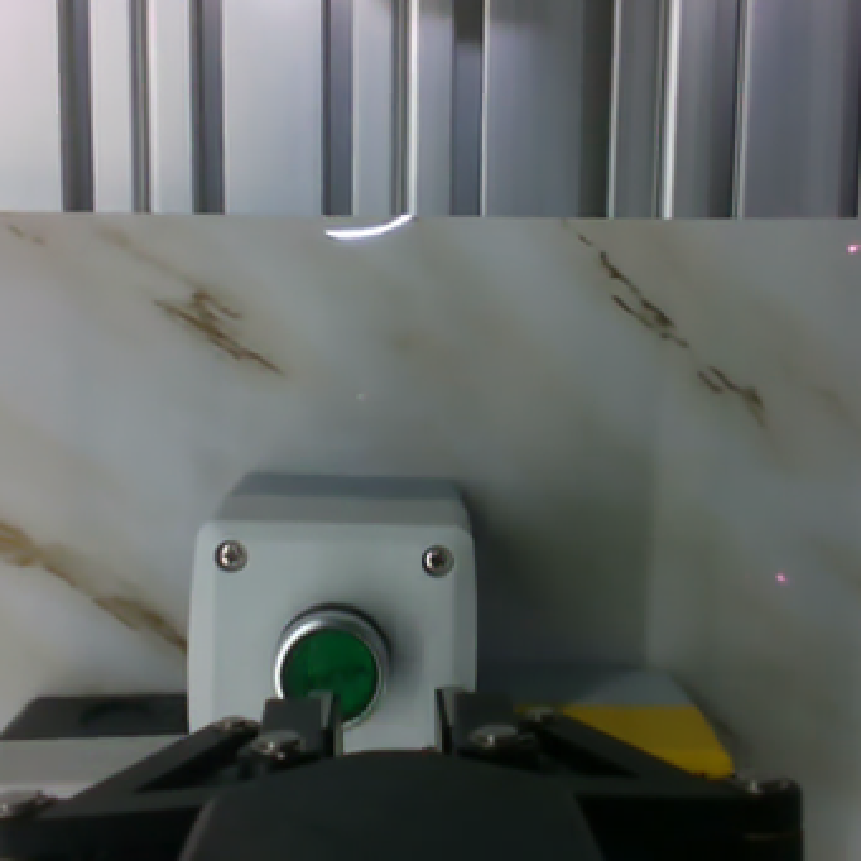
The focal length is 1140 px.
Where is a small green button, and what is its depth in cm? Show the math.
Position in the image: (332, 662)
Endpoints: (288, 654), (378, 686)
Size in pixels = sqrt((378 - 288)^2 + (686 - 654)^2) = 96 px
Actual size ≈ 2.4 cm
Distance from the camera = focal length * actual size / size in pixels = 1140 * 2.4 / 96 = 28.5 cm
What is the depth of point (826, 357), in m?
0.357
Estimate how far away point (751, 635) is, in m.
0.365
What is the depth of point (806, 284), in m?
0.354
